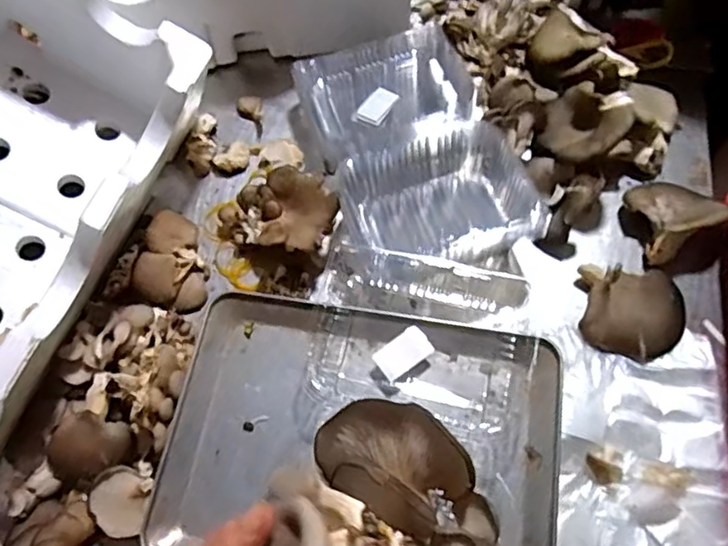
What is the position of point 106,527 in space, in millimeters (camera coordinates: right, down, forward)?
(-246, 242, 591)

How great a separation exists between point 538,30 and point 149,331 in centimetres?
59.0

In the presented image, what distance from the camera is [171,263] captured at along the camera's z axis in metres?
0.676

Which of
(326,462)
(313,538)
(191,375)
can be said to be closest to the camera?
(313,538)

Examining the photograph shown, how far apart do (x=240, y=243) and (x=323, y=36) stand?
0.286 m

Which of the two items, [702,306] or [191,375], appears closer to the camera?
[191,375]

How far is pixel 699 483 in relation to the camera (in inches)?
23.03

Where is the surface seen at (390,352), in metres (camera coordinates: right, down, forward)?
(0.024, 0.070, 0.546)

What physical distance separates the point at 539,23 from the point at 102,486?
2.412 ft

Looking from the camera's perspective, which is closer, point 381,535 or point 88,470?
point 381,535

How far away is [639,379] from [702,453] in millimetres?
87

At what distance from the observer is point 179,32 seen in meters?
0.639

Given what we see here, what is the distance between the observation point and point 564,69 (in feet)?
2.394

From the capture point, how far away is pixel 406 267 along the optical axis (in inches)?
25.18

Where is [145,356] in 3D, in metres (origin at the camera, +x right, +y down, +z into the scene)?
(-0.227, 0.087, 0.642)

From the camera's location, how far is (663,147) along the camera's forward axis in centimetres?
71.2

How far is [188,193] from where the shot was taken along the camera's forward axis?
2.509 ft

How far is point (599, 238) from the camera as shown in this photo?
699mm

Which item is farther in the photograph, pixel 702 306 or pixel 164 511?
pixel 702 306

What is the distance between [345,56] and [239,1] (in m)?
0.139

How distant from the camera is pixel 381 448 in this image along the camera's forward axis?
0.459 m

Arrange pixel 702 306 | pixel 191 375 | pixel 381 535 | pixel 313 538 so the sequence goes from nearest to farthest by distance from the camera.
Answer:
1. pixel 313 538
2. pixel 381 535
3. pixel 191 375
4. pixel 702 306

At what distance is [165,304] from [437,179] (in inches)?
13.14
